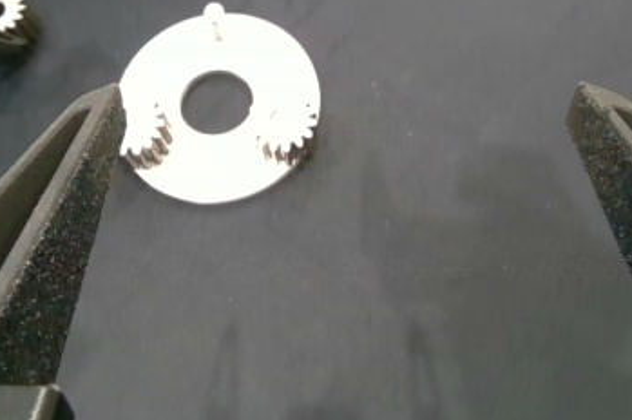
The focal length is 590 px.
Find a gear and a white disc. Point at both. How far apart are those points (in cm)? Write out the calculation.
Gear: pixel (149, 129), depth ≈ 37.2 cm
White disc: pixel (214, 171), depth ≈ 37.2 cm
Difference in the image plane ≈ 4.9 cm
Depth difference = 37.2 - 37.2 = 0.0 cm
Distance = √(difference in the image plane² + depth difference²) = √(4.9² + 0.0²) = 4.9 cm
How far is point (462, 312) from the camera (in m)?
0.34
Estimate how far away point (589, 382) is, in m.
0.32
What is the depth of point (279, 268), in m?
0.35
